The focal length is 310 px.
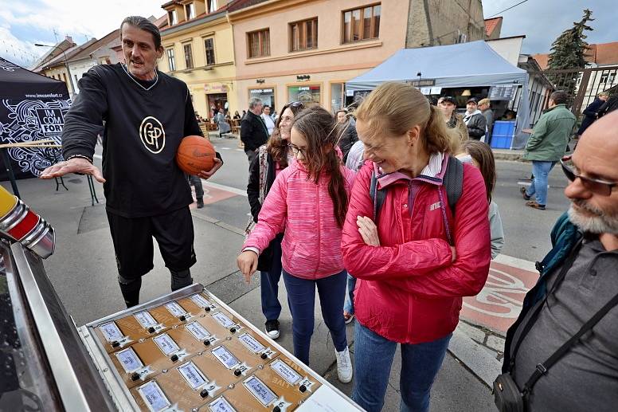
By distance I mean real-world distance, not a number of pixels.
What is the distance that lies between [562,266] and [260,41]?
2064 centimetres

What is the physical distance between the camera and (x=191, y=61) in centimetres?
2255

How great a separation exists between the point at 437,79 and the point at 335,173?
10.2 meters

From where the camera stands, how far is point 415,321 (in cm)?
133

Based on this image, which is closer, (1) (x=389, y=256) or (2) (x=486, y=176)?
(1) (x=389, y=256)

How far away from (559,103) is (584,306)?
244 inches

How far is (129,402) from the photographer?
1066mm

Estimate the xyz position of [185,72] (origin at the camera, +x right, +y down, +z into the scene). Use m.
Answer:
(-9.17, -9.91, 22.77)

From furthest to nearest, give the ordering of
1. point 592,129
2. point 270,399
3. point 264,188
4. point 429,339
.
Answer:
point 264,188, point 429,339, point 270,399, point 592,129

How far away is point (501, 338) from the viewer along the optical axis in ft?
8.25

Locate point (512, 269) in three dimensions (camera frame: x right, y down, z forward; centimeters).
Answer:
(238, 75, 359)

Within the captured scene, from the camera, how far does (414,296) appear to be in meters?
1.31

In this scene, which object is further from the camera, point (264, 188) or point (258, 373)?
point (264, 188)

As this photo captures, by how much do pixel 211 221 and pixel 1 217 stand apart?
409 centimetres

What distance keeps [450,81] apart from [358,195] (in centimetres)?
1032

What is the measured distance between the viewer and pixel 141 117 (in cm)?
194

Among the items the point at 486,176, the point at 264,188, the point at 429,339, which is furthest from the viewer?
the point at 264,188

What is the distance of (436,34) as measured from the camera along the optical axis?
45.7 feet

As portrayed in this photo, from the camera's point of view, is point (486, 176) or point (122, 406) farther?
point (486, 176)

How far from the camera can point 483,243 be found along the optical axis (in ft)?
3.98

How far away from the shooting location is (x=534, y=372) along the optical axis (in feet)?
3.51

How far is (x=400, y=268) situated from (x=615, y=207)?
26.1 inches

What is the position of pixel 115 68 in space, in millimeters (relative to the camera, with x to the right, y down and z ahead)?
(-1205, -860, 1917)
